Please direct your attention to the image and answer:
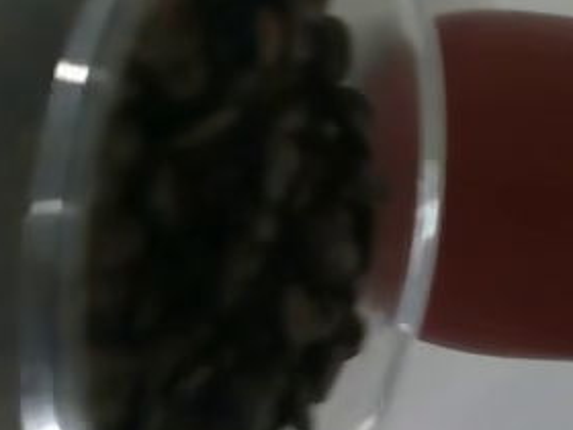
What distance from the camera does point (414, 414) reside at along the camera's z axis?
1.288ft

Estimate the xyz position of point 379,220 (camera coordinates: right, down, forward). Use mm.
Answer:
(14, 1, 186)

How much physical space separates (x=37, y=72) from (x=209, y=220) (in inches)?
1.22

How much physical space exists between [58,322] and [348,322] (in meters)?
0.062

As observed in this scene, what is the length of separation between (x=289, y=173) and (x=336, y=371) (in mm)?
33

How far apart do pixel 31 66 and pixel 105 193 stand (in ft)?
0.049

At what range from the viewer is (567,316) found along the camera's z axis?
0.293 m

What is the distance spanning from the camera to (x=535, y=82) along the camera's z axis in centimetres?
29.2

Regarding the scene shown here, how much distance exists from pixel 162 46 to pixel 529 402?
0.378 metres

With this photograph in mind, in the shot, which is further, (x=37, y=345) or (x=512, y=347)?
(x=512, y=347)

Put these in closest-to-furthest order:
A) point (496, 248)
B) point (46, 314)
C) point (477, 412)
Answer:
point (46, 314) → point (496, 248) → point (477, 412)

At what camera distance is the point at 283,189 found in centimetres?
16.5

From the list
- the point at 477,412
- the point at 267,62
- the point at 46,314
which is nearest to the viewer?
the point at 46,314

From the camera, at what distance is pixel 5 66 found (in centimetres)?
13.2

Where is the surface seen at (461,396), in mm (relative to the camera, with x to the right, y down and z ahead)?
(59, 62, 426)

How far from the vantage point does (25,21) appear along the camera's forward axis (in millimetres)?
132

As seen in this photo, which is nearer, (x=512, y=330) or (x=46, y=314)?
(x=46, y=314)

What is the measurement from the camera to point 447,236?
0.972 feet

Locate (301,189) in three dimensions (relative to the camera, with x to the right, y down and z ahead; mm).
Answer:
(2, -3, 169)

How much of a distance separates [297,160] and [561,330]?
150 mm

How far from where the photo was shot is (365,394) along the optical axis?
0.613 feet

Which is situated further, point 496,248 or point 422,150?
point 496,248

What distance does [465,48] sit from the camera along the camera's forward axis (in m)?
0.306
